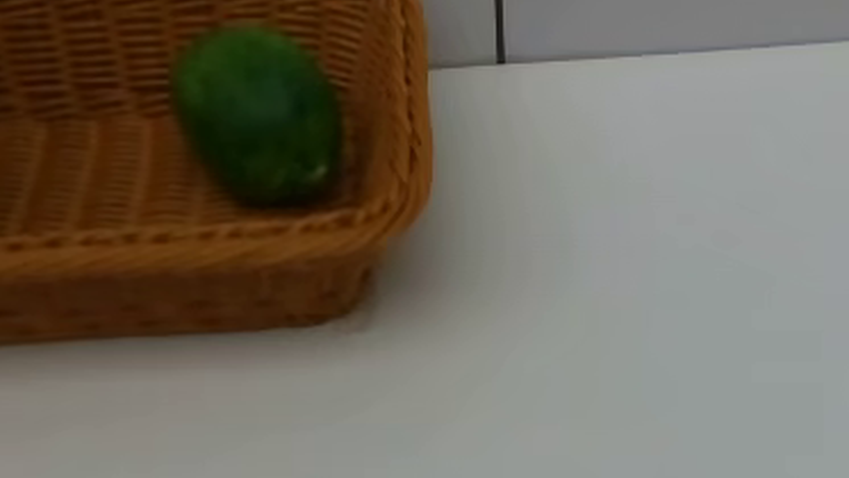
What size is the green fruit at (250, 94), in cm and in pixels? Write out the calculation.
True size ~ 7.7 cm
Endpoints: (218, 30), (304, 201)
Size in pixels = sqrt((304 - 218)**2 + (201 - 30)**2) = 191 px
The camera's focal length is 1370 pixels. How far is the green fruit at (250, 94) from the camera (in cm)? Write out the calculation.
Depth = focal length * true size / size in pixels = 1370 * 7.7 / 191 = 55.2 cm
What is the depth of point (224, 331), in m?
0.546
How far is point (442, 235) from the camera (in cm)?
58.9
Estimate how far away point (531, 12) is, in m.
0.668
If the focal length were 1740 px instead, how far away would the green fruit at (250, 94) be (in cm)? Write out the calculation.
Depth = focal length * true size / size in pixels = 1740 * 7.7 / 191 = 70.1 cm
